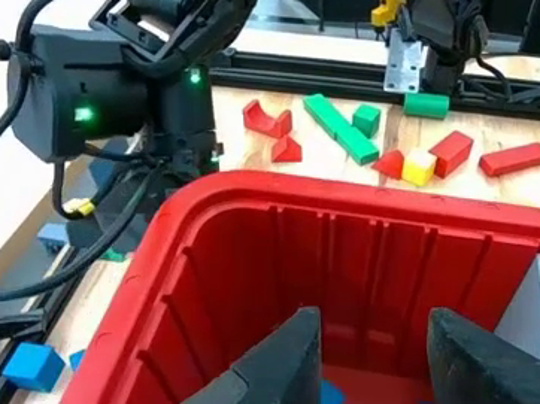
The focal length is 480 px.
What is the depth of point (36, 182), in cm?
52.7
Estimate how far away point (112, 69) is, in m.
0.296
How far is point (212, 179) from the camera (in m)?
0.301
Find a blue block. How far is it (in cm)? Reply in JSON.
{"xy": [36, 364], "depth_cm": 40.2}
